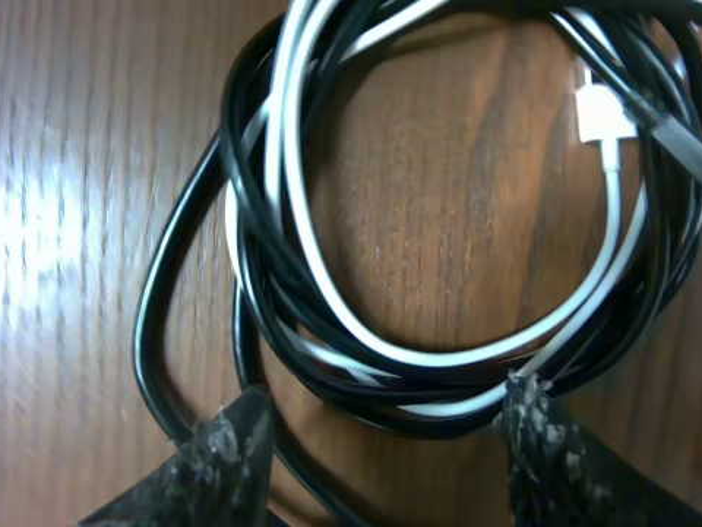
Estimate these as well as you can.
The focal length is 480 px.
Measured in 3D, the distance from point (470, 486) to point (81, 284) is 11.1 cm.
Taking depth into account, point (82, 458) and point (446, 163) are 11.5 cm apart.
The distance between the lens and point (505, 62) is 11.8 cm.
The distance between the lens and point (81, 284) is 11.5 cm.
